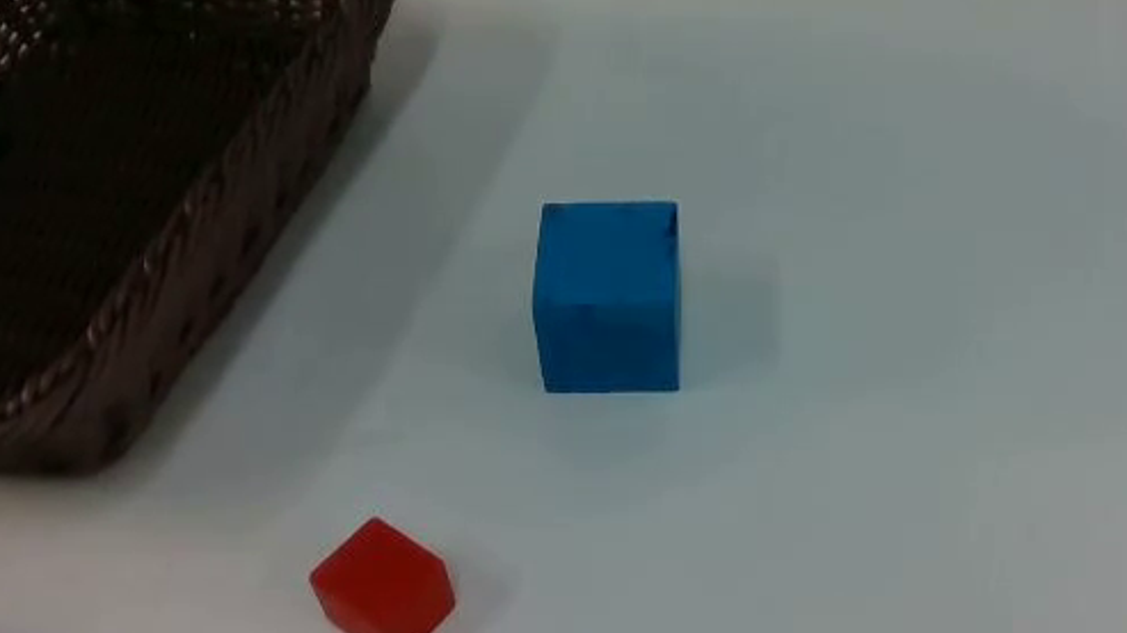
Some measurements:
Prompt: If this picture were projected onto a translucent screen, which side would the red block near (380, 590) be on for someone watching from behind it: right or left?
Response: right

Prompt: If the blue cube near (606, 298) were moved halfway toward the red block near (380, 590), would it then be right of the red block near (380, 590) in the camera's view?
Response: yes

